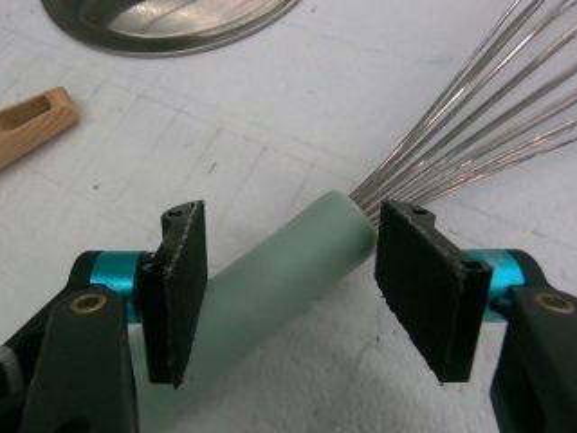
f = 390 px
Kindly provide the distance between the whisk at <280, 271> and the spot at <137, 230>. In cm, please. About 5.9cm.
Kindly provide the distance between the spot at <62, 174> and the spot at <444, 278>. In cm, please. About 13.6cm.
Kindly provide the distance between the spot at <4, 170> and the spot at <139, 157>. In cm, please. About 5.5cm.
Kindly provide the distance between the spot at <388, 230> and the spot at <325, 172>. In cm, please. About 4.9cm.
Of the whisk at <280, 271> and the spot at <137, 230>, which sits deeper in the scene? The spot at <137, 230> is farther.
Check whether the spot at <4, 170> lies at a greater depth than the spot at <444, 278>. Yes
